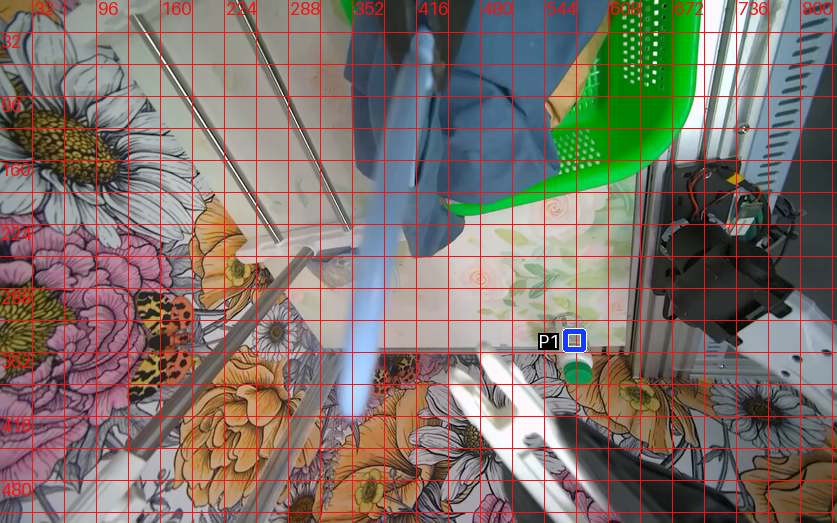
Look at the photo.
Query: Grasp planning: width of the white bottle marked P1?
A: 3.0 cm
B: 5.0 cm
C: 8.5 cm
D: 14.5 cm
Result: B
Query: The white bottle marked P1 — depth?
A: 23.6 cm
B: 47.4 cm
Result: B
